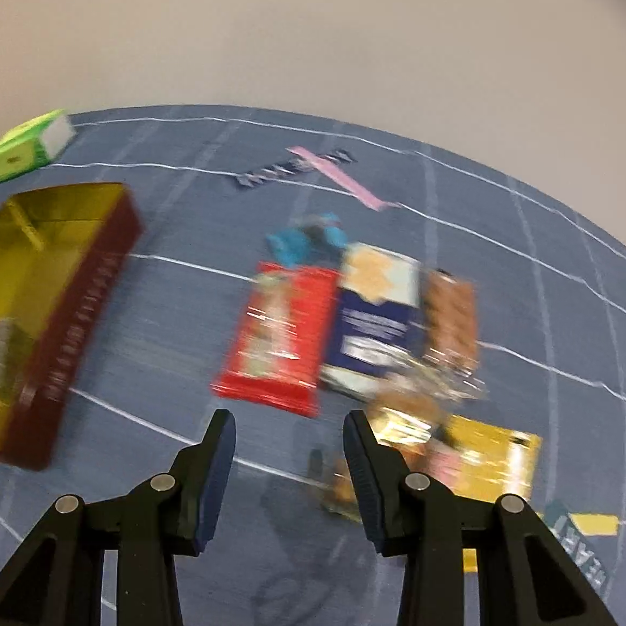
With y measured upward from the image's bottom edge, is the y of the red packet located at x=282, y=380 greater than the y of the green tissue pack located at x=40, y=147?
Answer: No.
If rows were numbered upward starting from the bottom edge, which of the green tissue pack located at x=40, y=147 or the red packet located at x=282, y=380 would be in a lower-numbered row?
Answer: The red packet.
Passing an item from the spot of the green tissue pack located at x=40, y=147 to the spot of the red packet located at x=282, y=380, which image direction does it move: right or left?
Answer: Right.
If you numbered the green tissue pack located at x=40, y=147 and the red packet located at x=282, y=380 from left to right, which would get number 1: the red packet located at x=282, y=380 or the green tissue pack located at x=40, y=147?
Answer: The green tissue pack.
